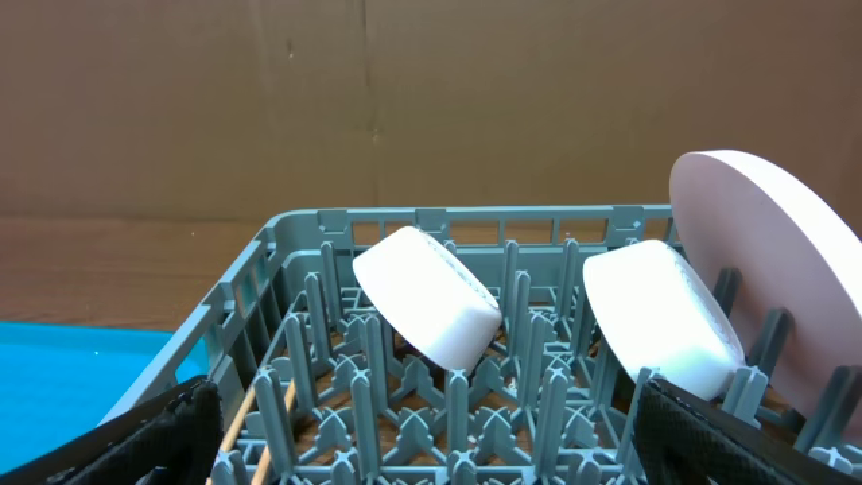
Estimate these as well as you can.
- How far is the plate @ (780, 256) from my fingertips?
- 22.3 cm.
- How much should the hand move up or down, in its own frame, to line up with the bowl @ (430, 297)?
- Down by 7.3 cm.
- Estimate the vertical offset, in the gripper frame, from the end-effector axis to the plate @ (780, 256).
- Down by 2.9 cm.
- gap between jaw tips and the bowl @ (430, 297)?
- 17.5 cm.
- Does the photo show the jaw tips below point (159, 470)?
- No.
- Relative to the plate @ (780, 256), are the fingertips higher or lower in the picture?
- Lower.
